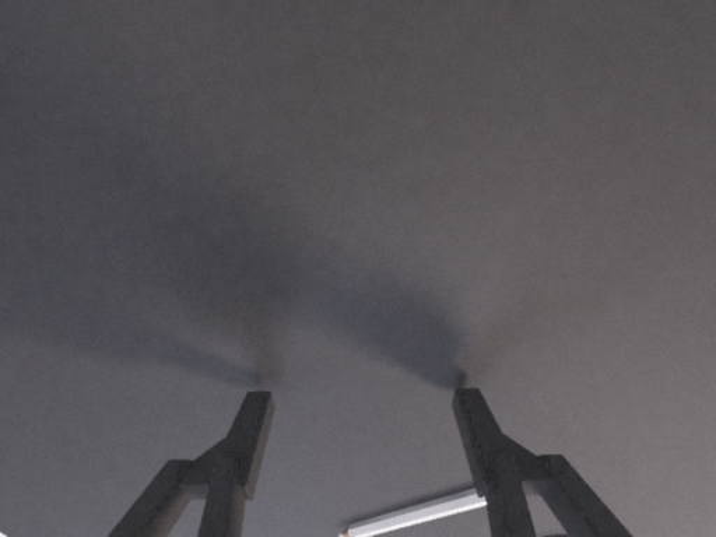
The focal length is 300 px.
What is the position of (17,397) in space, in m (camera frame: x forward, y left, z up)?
(0.127, 0.142, -0.054)

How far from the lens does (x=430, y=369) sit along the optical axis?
0.113 metres

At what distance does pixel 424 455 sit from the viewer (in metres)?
0.150

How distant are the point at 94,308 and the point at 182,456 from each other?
100mm

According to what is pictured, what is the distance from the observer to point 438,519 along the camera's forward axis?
198 mm

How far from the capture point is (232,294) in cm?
9.4

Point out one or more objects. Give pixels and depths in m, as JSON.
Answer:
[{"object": "pencil", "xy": [416, 513], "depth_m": 0.179}]

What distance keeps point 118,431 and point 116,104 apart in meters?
0.147

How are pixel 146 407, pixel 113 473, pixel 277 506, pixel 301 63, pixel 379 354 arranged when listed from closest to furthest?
pixel 301 63
pixel 379 354
pixel 146 407
pixel 113 473
pixel 277 506

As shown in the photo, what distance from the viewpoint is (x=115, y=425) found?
0.138m

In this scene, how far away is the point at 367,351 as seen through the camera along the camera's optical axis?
0.108 metres

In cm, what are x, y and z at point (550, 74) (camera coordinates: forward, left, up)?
(6.1, -3.9, 3.9)

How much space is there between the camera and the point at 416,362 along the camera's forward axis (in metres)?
0.111

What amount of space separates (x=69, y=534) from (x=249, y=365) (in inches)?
10.25

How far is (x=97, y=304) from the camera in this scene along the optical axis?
9.7cm

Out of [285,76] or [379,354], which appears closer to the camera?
[285,76]

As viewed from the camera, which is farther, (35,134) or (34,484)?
(34,484)

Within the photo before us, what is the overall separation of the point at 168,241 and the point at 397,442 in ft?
0.423
